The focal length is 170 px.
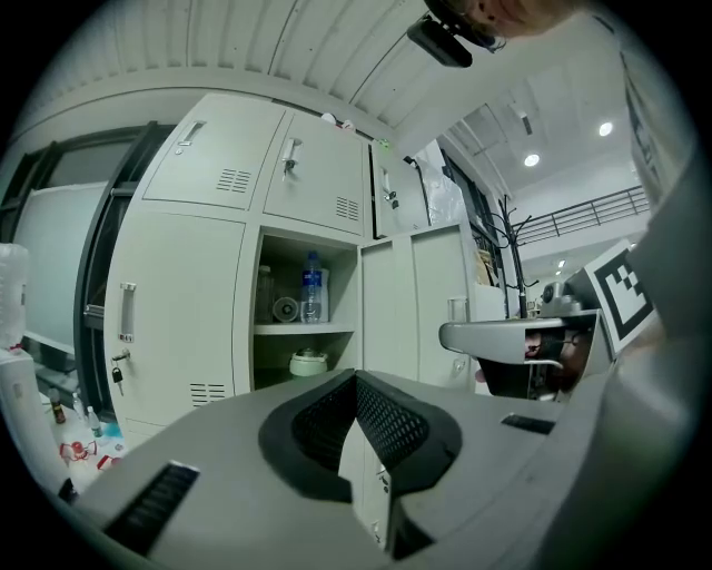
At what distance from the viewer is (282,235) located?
1.135 feet

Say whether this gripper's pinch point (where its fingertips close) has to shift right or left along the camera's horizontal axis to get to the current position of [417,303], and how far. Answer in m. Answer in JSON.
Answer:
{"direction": "right", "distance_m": 0.114}

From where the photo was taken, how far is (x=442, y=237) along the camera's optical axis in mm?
313

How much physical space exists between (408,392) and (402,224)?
1.668 ft

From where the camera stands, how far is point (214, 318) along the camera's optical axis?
0.242 metres

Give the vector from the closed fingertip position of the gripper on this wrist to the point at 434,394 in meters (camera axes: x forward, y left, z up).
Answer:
(-0.043, -0.028, 0.002)

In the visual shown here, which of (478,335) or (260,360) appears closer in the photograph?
(478,335)

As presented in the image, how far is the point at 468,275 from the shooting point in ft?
0.900

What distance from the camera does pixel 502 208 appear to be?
3.330ft

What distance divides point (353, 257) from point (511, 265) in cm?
490.0

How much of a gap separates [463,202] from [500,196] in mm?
5773

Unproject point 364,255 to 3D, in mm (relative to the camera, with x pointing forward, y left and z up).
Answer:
(430, -19, 78)

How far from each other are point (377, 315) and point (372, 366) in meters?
0.125

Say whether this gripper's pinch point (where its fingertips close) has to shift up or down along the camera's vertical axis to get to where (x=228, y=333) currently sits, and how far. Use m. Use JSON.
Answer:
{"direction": "down", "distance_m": 0.032}

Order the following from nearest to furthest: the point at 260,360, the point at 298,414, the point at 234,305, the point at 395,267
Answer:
the point at 298,414 → the point at 234,305 → the point at 395,267 → the point at 260,360

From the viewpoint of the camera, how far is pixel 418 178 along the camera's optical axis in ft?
2.143

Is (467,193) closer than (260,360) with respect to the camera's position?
No

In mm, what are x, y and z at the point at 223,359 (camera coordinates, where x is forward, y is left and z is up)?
(239, 239, -131)

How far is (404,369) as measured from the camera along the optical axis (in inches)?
12.44

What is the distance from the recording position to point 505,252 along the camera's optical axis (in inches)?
137.25

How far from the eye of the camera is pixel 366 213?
0.460 meters

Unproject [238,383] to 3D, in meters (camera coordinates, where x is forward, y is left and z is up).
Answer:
(0.245, 0.217, -0.180)

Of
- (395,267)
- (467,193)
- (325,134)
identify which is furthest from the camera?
(467,193)

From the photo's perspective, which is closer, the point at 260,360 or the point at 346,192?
the point at 346,192

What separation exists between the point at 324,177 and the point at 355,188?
0.097m

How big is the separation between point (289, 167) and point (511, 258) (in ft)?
16.758

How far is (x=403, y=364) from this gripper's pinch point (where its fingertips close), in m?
0.251
